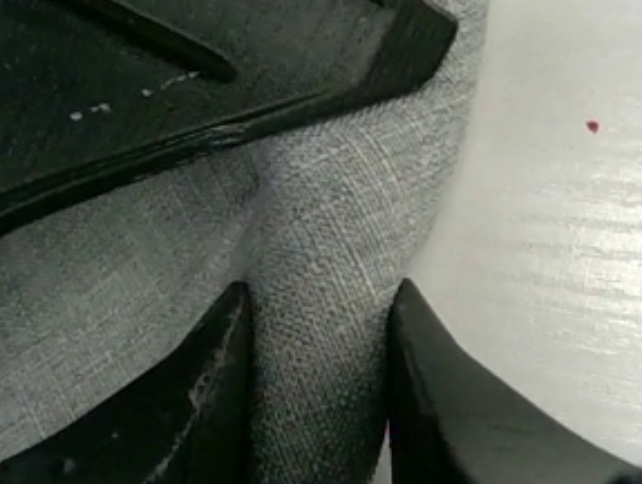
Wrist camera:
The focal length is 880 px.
Is the camera more than 30 centimetres away from the napkin at <318, 213>?
1: No
2: Yes
1
For this image, determine the depth of point <535, 110>.
1: 9.6 centimetres
2: 15.8 centimetres
3: 26.1 centimetres
2
Between point <117, 79> and point <204, 482>, what's closest to the camera?
1: point <204, 482>
2: point <117, 79>
1
Where along the depth axis is point <397, 364>, counting from the camera?
1: 12.0 centimetres
2: 20.9 centimetres
1
Tell me how far it is between point <155, 3> and point <535, 110>.
1: 10.3 centimetres
2: 7.1 centimetres
2
